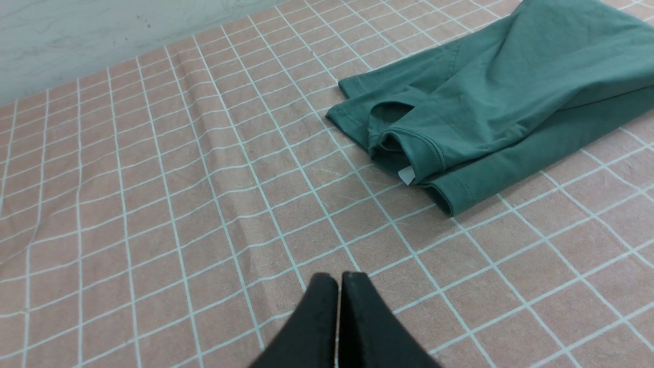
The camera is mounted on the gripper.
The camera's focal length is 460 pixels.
Need to know if the spot at (563,245) is further from the camera than the spot at (524,347). Return a boolean.
True

Need to know if the spot at (593,143) is further from the camera than the spot at (382,24). Return a boolean.
False

Please report the distance between the lens and the spot at (424,229). Answer in inches. Just the number.
15.8

i need the depth for the spot at (511,176)
Answer in inches. Just the number.
16.0

Work out how far the spot at (82,261) is from the camera's viewpoint. Answer in inches. Just the number.
17.8

Give me the direct distance from the spot at (593,143) to the spot at (511,176). Answer in inches. Just the number.
3.9

What's the as-the-crow-flies distance from the spot at (524,347) to the spot at (82,261) (inches)? Just the number.
15.8

